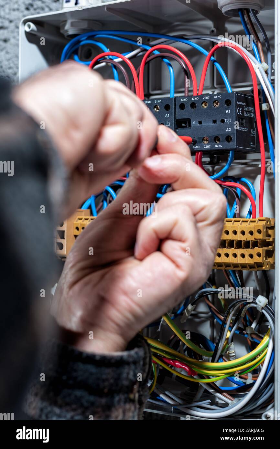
The blue wire located at (155, 36) sits 45.9 cm from the camera.
From the look of it, the red wire located at (256, 108) is 43.0 cm from the camera.
